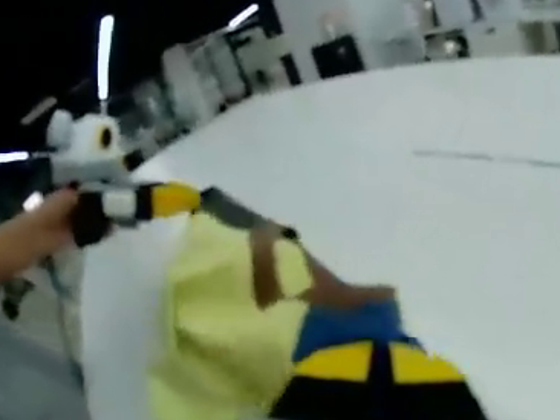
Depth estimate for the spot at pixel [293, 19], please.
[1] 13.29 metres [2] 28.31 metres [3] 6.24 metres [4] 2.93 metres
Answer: 4
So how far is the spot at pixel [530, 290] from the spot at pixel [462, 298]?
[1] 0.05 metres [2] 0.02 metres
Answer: 1
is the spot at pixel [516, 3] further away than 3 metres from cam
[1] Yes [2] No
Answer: 2
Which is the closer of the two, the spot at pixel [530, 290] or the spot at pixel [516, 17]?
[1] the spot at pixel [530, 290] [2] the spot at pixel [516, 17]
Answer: 1
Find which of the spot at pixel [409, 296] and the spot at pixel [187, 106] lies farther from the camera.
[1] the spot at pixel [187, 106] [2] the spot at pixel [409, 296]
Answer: 1
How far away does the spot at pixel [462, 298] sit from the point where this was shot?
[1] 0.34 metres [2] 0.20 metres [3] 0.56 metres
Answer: 2
